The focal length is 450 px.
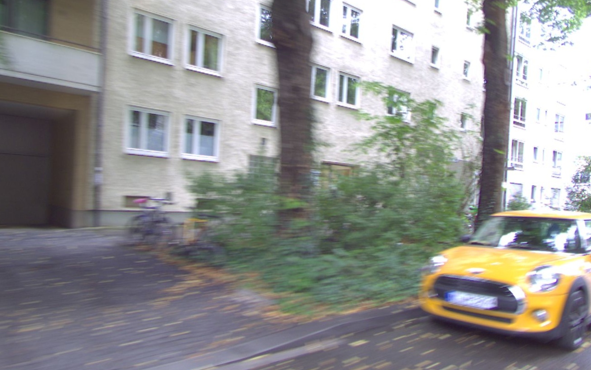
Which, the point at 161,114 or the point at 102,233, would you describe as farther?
the point at 161,114

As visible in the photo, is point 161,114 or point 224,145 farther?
point 224,145

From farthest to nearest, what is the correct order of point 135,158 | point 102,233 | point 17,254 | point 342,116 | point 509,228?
point 342,116 → point 135,158 → point 102,233 → point 17,254 → point 509,228

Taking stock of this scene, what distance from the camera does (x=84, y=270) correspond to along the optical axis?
7.12 meters

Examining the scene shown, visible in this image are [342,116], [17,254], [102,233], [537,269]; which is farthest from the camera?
[342,116]

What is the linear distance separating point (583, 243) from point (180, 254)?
6261 mm

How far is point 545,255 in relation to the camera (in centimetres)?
500

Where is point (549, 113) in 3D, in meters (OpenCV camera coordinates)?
(17.87, -4.81, 32.09)

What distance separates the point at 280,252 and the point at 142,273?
236 cm

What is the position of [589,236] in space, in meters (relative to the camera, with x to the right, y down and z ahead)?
(4.10, 0.70, 6.29)

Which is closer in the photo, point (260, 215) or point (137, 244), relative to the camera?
point (260, 215)

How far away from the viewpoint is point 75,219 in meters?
12.5

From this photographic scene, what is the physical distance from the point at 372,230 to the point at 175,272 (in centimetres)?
324

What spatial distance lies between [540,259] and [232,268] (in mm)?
4230

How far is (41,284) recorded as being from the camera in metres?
6.13

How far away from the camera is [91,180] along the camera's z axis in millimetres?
12658

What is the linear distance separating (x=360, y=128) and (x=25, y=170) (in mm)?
12789

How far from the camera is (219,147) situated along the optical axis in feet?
50.1

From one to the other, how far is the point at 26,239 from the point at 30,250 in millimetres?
1506

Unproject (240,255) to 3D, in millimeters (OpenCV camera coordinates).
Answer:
(-965, 1181, 7769)

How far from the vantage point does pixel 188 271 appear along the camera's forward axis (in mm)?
7221

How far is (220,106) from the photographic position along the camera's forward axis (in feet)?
50.0

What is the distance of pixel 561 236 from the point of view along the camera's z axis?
7.15 metres
